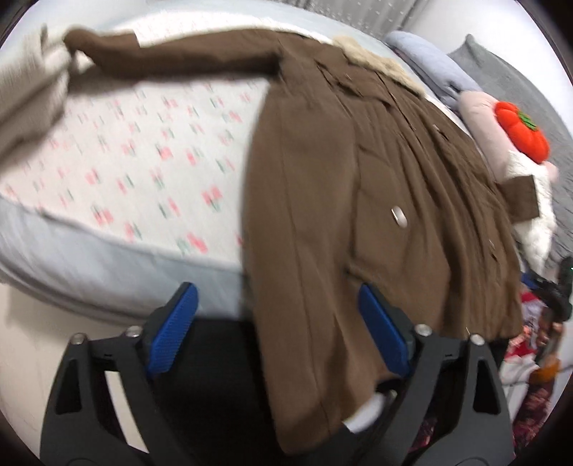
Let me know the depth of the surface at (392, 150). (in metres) The surface at (392, 150) sits about 0.222 metres away.
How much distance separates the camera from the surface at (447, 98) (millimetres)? It's about 704 millimetres away.
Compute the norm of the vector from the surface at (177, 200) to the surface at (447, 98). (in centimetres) They're about 123.3 centimetres apart.
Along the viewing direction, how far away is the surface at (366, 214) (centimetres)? The depth is 16.7 centimetres.
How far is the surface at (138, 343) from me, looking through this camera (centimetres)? 6.0 centimetres or so.
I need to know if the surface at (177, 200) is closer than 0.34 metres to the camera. Yes.
